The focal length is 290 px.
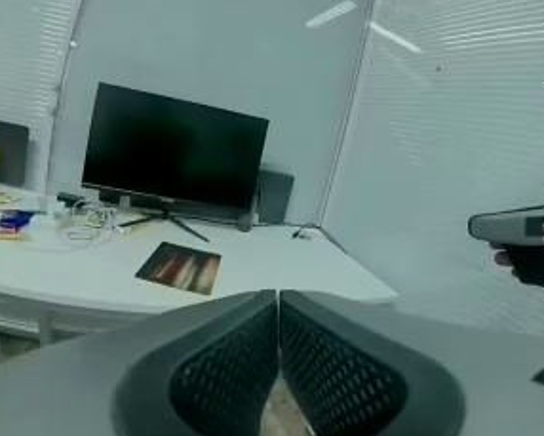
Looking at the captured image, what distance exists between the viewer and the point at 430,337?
0.237 ft

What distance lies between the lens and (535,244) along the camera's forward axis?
0.729ft

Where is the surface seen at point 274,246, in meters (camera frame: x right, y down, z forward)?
(0.011, 0.114, 1.156)

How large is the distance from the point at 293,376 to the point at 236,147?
96.9 centimetres

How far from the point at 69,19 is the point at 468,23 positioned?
1.478 meters

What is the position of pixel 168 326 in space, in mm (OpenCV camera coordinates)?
(-30, 33, 84)

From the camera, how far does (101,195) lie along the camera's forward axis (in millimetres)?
1052

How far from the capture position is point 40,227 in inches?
29.85

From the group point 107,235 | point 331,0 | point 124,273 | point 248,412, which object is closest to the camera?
point 248,412

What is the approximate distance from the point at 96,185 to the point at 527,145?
1.347 m

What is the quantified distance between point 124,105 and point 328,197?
1.022m

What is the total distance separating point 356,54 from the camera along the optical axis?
1.234m

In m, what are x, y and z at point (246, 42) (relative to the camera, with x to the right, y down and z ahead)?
(-0.114, -0.728, 1.052)

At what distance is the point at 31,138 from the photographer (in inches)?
35.32

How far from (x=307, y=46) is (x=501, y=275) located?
3.815 feet

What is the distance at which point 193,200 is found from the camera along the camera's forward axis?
103.3 cm

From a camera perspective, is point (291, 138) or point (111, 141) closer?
point (111, 141)

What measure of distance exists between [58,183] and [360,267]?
4.109 ft

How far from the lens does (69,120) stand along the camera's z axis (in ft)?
3.072

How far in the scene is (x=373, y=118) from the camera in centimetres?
117.8

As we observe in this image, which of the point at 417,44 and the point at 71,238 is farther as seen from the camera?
the point at 417,44

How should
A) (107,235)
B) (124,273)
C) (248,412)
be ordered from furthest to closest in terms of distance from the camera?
(107,235), (124,273), (248,412)
